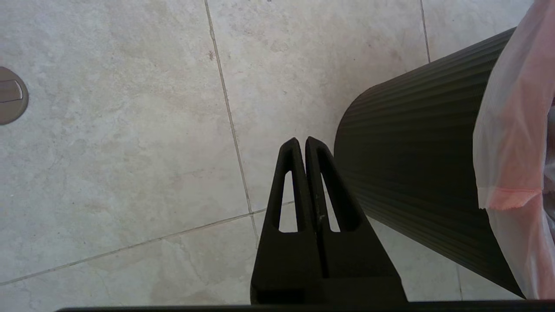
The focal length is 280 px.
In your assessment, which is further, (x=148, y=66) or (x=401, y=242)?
(x=401, y=242)

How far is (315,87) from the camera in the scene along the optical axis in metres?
0.370

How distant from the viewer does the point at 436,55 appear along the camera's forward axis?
425mm

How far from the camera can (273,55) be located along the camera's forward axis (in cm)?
35.2

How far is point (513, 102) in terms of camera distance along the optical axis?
0.429 feet

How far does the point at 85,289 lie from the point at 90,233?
61 mm

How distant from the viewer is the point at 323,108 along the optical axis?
375 millimetres

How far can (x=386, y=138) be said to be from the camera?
0.263 meters

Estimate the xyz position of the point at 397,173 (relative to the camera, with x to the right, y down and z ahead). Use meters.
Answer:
(0.105, 0.012, 0.246)

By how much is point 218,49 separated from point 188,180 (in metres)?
0.158

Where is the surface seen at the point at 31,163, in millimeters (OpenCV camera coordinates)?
(-247, 4, 282)

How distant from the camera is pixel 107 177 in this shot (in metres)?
0.304

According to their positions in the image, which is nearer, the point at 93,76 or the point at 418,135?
the point at 418,135

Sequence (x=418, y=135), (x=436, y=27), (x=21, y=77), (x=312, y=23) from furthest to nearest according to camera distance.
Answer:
(x=436, y=27), (x=312, y=23), (x=21, y=77), (x=418, y=135)

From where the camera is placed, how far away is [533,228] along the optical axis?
0.135m

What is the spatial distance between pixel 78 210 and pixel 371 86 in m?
0.388

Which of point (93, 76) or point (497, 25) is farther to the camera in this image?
point (497, 25)

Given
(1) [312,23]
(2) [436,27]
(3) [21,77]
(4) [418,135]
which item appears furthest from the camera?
(2) [436,27]

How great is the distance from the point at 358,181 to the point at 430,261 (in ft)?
0.795

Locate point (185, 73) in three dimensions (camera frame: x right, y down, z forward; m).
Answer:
(-0.105, -0.099, 0.323)

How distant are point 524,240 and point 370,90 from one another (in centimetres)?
26.0

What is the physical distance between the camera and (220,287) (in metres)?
0.347

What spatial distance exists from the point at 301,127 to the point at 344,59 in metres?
0.111
